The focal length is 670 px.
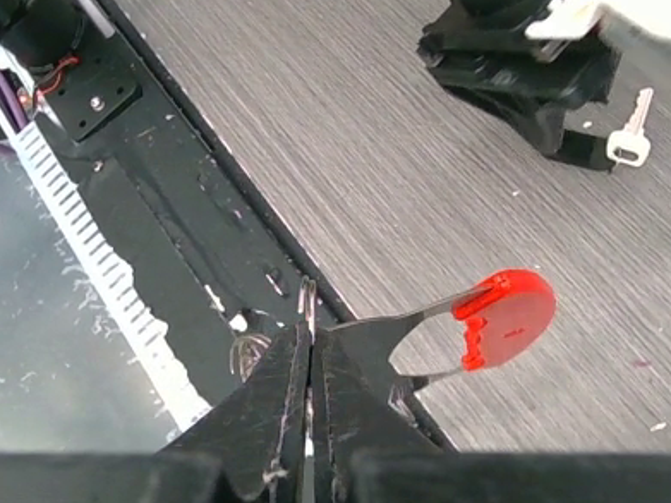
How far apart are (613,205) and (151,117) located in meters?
0.339

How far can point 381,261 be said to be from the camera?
0.438m

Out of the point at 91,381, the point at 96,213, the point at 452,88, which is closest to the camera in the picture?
the point at 452,88

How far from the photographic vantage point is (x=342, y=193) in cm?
45.9

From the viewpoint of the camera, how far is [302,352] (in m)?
0.126

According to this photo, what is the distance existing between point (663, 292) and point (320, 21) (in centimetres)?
30.1

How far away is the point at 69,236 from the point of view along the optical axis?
0.511 m

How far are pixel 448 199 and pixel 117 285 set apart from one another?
9.63 inches

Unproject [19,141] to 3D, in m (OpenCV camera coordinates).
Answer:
(-0.262, -0.091, 0.552)

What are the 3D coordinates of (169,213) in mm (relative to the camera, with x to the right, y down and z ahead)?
(-122, -28, 492)

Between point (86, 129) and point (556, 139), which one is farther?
point (86, 129)

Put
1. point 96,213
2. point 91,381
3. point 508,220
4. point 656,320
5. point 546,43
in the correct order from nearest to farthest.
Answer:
point 546,43
point 656,320
point 508,220
point 91,381
point 96,213

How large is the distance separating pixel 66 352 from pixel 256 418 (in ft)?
1.432

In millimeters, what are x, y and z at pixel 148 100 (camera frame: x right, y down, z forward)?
(-147, -119, 527)

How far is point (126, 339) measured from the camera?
1.553ft

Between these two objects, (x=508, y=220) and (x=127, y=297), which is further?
(x=127, y=297)

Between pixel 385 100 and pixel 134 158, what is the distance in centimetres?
19.7

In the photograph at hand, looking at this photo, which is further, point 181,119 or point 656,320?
point 181,119

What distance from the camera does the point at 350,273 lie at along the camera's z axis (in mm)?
442

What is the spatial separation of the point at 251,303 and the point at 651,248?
252 millimetres

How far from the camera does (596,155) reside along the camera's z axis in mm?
415

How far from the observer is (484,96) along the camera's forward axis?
33.1 centimetres

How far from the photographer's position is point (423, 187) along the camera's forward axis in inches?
17.46
